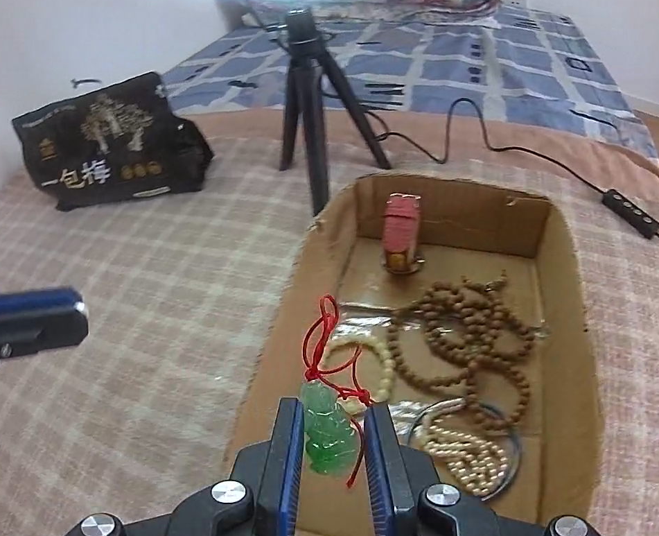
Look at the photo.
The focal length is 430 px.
What depth would a depth sensor at the camera report for the green jade pendant at column 328, row 433, in mm?
122
How far back from the lens is the surface at column 179, row 489, in mm?
230
Would you say the surface at column 307, row 295 lies more than 100 mm from where the camera is? Reply YES or NO.
YES
the surface at column 154, row 511 or the surface at column 266, row 248 nearer to camera
surface at column 154, row 511
In this picture, how far from the camera is the surface at column 148, row 75, in mm?
363
how far is it the green jade pendant at column 328, row 433 to the surface at column 307, row 295
(in mm)
157
